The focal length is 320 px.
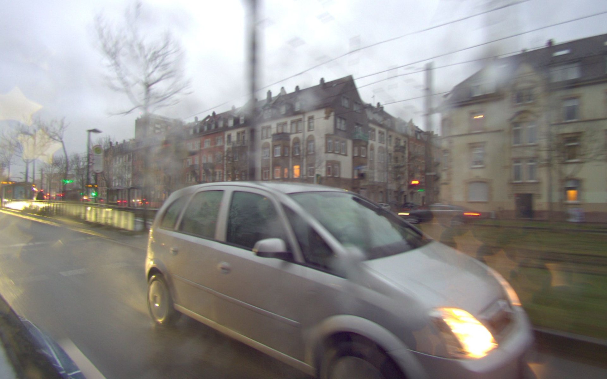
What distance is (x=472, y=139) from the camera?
33.3 meters

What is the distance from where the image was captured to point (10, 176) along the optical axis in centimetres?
3878

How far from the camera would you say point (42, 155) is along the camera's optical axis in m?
25.2

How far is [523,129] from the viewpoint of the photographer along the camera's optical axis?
30.4 m

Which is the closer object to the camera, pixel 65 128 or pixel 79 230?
pixel 79 230

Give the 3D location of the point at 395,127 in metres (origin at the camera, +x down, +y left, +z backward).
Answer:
(-5.65, -9.20, -29.92)

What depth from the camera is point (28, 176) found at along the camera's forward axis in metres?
28.8

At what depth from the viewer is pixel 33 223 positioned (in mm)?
17818

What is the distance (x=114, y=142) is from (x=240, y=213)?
164ft

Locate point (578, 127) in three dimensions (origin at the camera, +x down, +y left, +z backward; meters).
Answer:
(-5.24, -24.62, -27.82)

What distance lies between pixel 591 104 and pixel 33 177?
4660cm

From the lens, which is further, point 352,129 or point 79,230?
point 352,129

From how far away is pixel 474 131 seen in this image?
33391 millimetres

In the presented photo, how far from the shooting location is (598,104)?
27.0m

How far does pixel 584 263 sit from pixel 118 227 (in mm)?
14523

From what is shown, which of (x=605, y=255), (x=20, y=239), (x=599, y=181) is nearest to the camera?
(x=605, y=255)

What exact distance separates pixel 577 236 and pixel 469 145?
2384cm

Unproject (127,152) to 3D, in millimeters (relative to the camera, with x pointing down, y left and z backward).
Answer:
(-5360, 25914, -47825)

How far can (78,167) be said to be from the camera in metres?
51.9

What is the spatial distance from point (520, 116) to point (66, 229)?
36.8 meters

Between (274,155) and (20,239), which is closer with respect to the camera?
(20,239)

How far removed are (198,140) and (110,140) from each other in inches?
923

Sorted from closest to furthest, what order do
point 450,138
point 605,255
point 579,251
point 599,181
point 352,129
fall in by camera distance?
1. point 605,255
2. point 579,251
3. point 599,181
4. point 450,138
5. point 352,129
